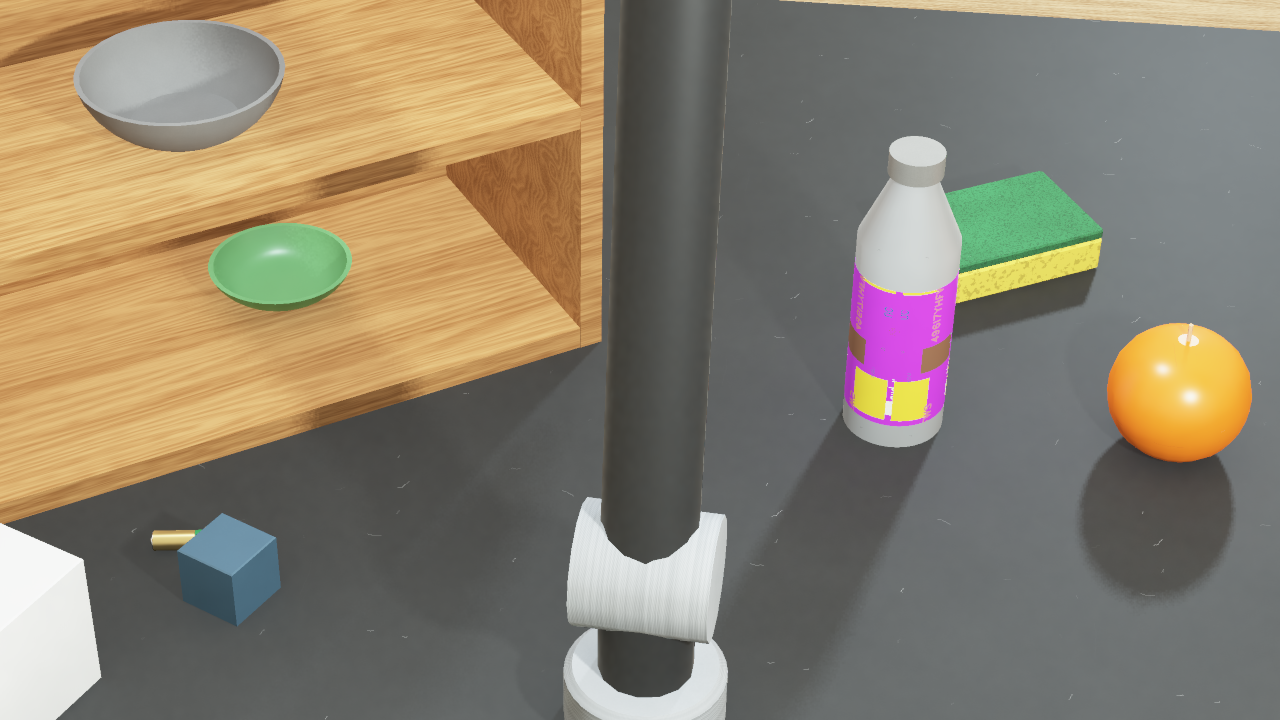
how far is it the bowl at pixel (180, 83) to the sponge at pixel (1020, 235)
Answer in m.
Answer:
0.51 meters.
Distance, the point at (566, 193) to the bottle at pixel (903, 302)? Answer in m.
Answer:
0.21 meters.
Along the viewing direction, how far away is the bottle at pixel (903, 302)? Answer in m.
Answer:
1.35 meters.
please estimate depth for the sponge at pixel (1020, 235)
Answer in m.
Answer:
1.53 meters.
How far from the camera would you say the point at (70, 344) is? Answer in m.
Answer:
1.45 meters.
